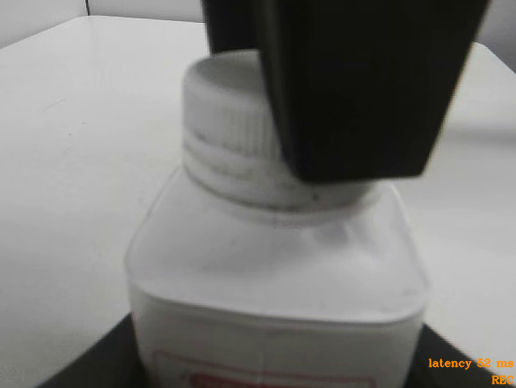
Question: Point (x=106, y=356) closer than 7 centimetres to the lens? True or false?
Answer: false

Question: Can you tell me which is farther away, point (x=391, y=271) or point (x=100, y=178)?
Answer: point (x=100, y=178)

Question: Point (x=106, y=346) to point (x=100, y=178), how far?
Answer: approx. 19.3 centimetres

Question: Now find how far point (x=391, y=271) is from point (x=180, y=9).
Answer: approx. 60.6 centimetres

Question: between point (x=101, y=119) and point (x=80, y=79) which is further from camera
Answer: point (x=80, y=79)

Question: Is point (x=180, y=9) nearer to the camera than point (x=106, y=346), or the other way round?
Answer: point (x=106, y=346)

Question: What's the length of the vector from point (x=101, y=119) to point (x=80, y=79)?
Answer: approx. 11.2 centimetres

